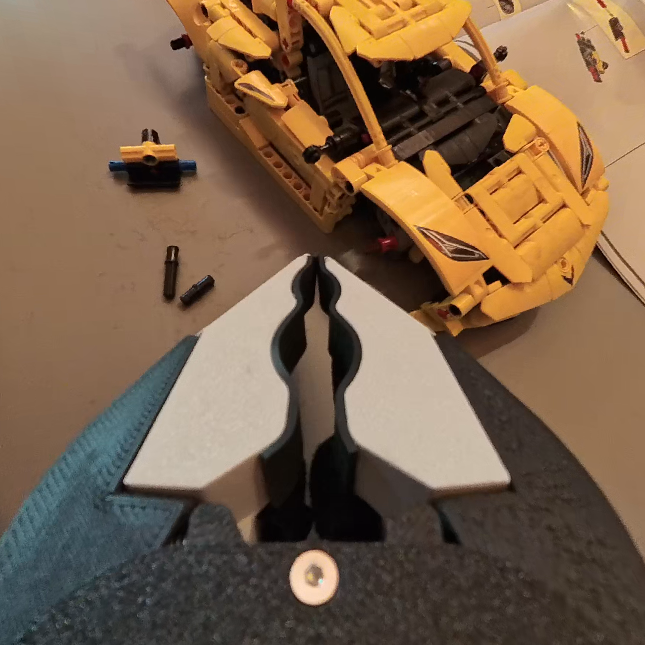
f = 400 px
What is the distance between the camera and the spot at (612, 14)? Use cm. 26.2
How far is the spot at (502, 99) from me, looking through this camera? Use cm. 18.7
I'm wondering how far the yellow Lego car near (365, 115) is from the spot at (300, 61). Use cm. 5.6
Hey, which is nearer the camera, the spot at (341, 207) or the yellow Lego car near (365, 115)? yellow Lego car near (365, 115)
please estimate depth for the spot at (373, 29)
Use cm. 15.2
